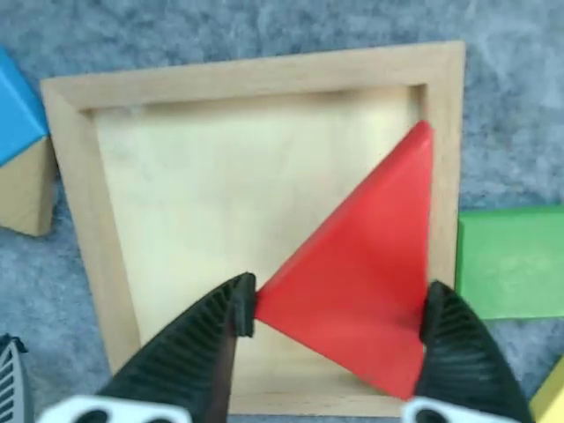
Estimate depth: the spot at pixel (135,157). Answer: It's roughly 5.1in from the lens.
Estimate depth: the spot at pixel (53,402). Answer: It's roughly 6.5in from the lens.
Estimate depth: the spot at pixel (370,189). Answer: It's roughly 4.0in from the lens.
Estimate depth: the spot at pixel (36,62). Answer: It's roughly 4.9in from the lens.
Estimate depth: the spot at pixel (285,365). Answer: It's roughly 5.7in from the lens.
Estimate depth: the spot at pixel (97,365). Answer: It's roughly 6.2in from the lens.
